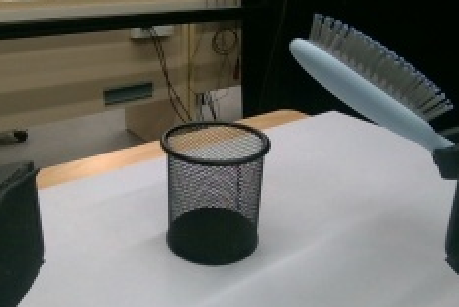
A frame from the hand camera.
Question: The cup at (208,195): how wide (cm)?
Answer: 7.4cm

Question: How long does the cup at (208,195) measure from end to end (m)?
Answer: 0.124m

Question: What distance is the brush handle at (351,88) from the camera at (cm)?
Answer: 28.3cm

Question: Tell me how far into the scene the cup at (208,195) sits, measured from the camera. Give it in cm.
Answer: 33.0cm

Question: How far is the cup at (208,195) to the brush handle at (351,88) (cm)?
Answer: 12.9cm

